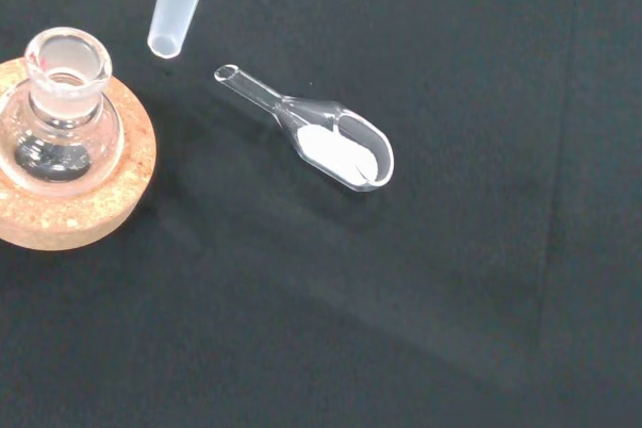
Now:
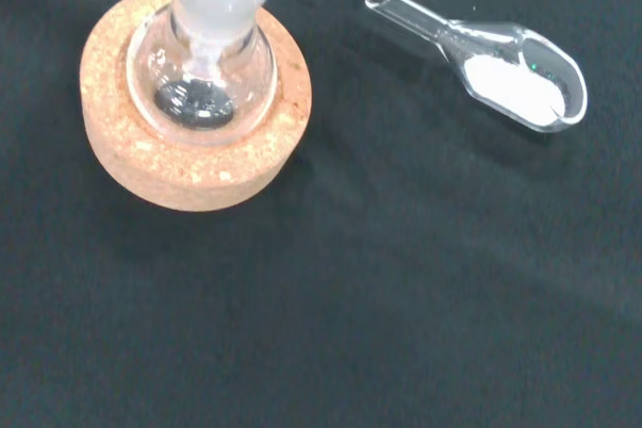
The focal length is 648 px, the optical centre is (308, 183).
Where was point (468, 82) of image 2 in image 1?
[300, 146]
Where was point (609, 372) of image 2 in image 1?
[398, 391]
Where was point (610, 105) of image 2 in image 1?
[418, 170]
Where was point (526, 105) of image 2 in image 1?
[346, 169]
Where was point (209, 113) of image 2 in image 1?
[63, 167]
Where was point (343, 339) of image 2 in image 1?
[173, 363]
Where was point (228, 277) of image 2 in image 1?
[73, 309]
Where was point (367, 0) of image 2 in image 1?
[216, 74]
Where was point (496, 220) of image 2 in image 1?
[315, 264]
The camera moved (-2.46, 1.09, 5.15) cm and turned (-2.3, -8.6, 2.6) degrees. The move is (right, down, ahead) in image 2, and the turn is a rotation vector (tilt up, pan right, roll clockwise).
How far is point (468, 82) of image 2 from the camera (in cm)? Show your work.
In image 1: (300, 146)
Lens distortion: small
With the camera's turn undone = (300, 146) rotated by (2.3, 8.6, -2.6) degrees = (396, 118)
Parallax in x = 396 − 468 = -72 px
Pixels from centre = 396 − 308 = 88 px
Depth = (focal length × move right − pixels from centre × move ahead) ÷ parallax = (648 × (-2.46) − 88 × 5.15) ÷ (-72) = (-1594.08 − 453.2) ÷ (-72) = -2047.28 ÷ (-72) = 28.4 cm
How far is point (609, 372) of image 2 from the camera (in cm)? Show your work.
In image 1: (398, 391)
Lens distortion: small
With the camera's turn undone = (398, 391) rotated by (2.3, 8.6, -2.6) degrees = (507, 363)
Parallax in x = 507 − 609 = -102 px
Pixels from centre = 507 − 308 = 199 px
Depth = (focal length × move right − pixels from centre × move ahead) ÷ parallax = (648 × (-2.46) − 199 × 5.15) ÷ (-102) = (-1594.08 − 1024.85) ÷ (-102) = -2618.93 ÷ (-102) = 25.7 cm
